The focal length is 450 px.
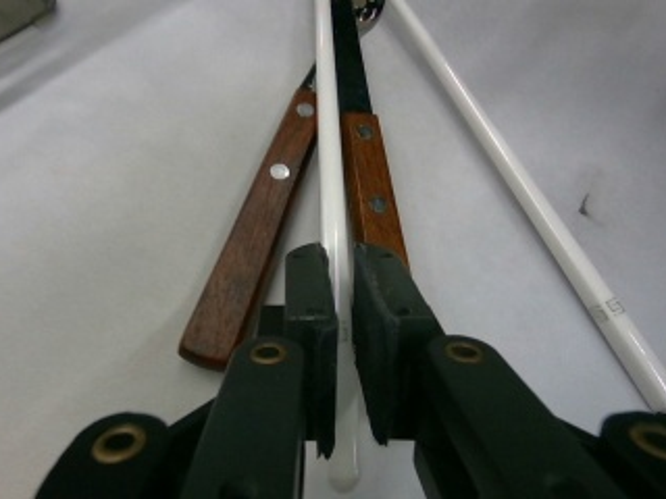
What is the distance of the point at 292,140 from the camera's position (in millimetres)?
146

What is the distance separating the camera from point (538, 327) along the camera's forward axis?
140 millimetres

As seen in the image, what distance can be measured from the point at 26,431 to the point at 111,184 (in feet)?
0.247

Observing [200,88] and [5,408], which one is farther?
[200,88]

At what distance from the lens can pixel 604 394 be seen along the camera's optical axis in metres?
0.134

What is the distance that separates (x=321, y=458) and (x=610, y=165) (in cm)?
15.0

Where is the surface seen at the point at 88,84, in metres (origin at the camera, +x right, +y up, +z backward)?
(-0.088, 0.060, -0.157)

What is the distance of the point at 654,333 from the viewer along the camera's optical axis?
14.5cm

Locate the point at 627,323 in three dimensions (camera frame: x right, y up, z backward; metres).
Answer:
(0.086, -0.022, -0.138)

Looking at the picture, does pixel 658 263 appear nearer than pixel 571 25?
Yes

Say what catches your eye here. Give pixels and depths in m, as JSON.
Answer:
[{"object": "white chopstick", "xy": [329, 156], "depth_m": 0.138}]

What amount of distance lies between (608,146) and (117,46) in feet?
0.623

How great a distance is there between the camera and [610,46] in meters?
0.201

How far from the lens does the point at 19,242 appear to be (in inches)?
5.07

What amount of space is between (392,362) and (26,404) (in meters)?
0.099

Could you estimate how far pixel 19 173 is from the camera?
138 mm

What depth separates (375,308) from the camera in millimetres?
82

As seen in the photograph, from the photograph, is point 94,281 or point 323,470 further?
point 94,281
